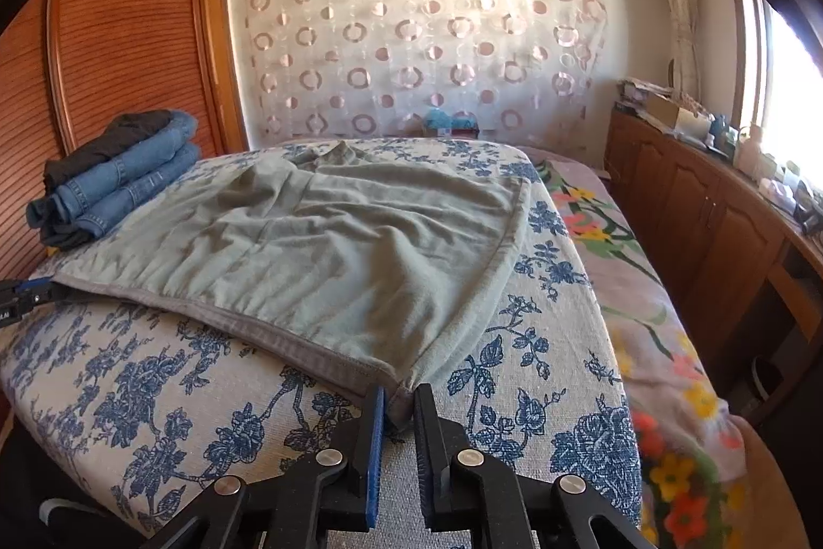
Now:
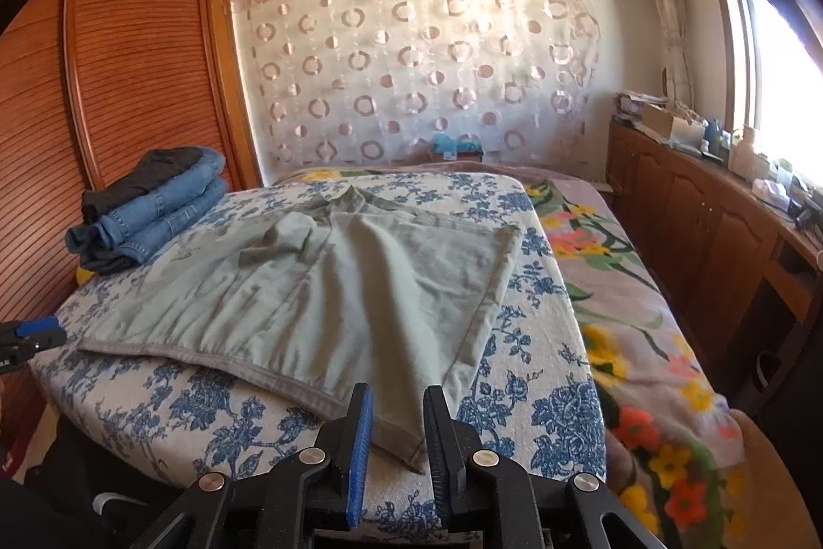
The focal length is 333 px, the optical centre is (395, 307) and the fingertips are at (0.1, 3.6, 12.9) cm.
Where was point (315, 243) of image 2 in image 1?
[295, 187]
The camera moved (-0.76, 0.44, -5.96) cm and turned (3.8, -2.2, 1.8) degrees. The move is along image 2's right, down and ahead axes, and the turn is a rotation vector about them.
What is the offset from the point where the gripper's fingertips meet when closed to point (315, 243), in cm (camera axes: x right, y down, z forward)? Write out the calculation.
In image 1: (295, 187)
Lens distortion: too large to triangulate
Depth ≈ 31.6 cm
Right of the camera ≈ -7.9 cm
Down from the camera ≈ -6.3 cm
From the fingertips = (right, down, depth) - fingertips = (-7.9, -6.3, 31.6) - (0.1, 3.6, 12.9) = (-8.0, -9.9, 18.7) cm
Between the fingers? no
